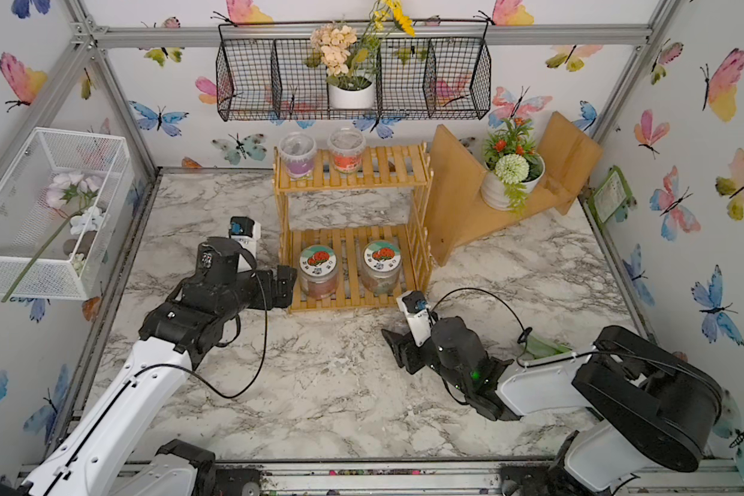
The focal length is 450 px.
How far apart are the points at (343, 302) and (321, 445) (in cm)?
27.5
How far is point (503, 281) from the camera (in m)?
1.02
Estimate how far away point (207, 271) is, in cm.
59.0
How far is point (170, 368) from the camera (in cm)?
50.8
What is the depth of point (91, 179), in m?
0.76
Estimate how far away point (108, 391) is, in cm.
47.8
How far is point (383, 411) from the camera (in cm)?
84.3
